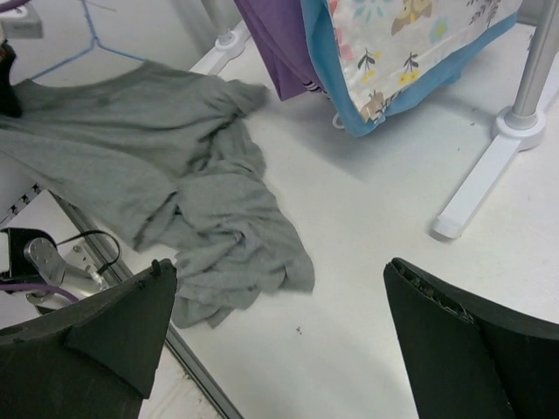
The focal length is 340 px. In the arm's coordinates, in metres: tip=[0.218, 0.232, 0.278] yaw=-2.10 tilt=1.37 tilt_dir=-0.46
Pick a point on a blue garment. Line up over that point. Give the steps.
Blue garment: at (445, 73)
Where the gripper would land: (361, 353)
Error right in the image ≈ 0.154 m
Error up in the image ≈ 0.308 m
Image right, in the arm's axes = (cos(yaw), sin(yaw)) = (cos(-2.10), sin(-2.10)) = (-0.505, -0.863)
Image up, in the arm's axes = (-sin(yaw), cos(yaw)) = (0.863, -0.505)
Move = error right × image right + error up × image up = 0.154 × (-0.505, -0.863) + 0.308 × (0.863, -0.505) = (0.188, -0.288) m
New position = tip + move = (0.218, 0.232) + (0.188, -0.288) = (0.406, -0.056) m
Length of the move = √(0.188² + (-0.288)²) = 0.344 m
Lined up already (within 0.02 m)? 0.344 ≥ 0.02, so no
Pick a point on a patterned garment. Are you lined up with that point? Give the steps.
Patterned garment: at (390, 41)
Where the gripper would land: (361, 353)
Error right in the image ≈ 0.084 m
Error up in the image ≈ 0.255 m
Image right, in the arm's axes = (cos(yaw), sin(yaw)) = (cos(-2.10), sin(-2.10)) = (-0.505, -0.863)
Image up, in the arm's axes = (-sin(yaw), cos(yaw)) = (0.863, -0.505)
Move = error right × image right + error up × image up = 0.084 × (-0.505, -0.863) + 0.255 × (0.863, -0.505) = (0.178, -0.201) m
New position = tip + move = (0.218, 0.232) + (0.178, -0.201) = (0.396, 0.031) m
Length of the move = √(0.178² + (-0.201)²) = 0.268 m
Lined up (within 0.02 m)? 0.268 ≥ 0.02, so no
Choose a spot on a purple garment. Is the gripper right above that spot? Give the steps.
Purple garment: at (274, 21)
Where the gripper would land: (361, 353)
Error right in the image ≈ -0.026 m
Error up in the image ≈ 0.299 m
Image right, in the arm's axes = (cos(yaw), sin(yaw)) = (cos(-2.10), sin(-2.10)) = (-0.505, -0.863)
Image up, in the arm's axes = (-sin(yaw), cos(yaw)) = (0.863, -0.505)
Move = error right × image right + error up × image up = -0.026 × (-0.505, -0.863) + 0.299 × (0.863, -0.505) = (0.271, -0.129) m
New position = tip + move = (0.218, 0.232) + (0.271, -0.129) = (0.489, 0.103) m
Length of the move = √(0.271² + (-0.129)²) = 0.300 m
Lined up (within 0.02 m)? 0.300 ≥ 0.02, so no
